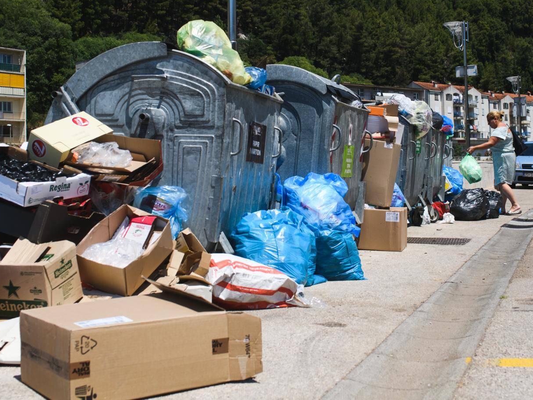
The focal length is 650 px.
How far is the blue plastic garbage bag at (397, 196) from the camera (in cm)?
878.1
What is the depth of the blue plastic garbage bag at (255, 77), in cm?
582.4
